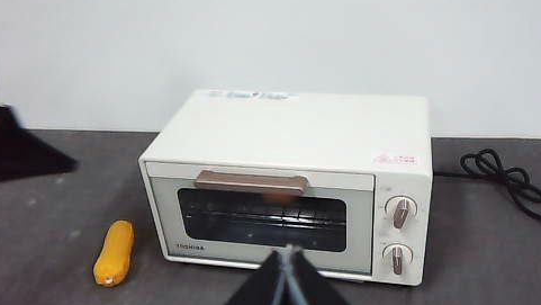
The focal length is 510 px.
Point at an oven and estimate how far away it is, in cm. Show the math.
Location: (292, 178)
Edges: (141, 168), (430, 192)
Apparent size = √((430 − 141)² + (192 − 168)²) = 290 px
True size ≈ 35.2 cm
Distance = focal length × true size ÷ apparent size = 510 × 35.2 ÷ 290 = 61.9 cm
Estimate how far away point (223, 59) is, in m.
1.004
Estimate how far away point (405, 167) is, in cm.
57.9
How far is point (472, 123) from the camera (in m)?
1.013
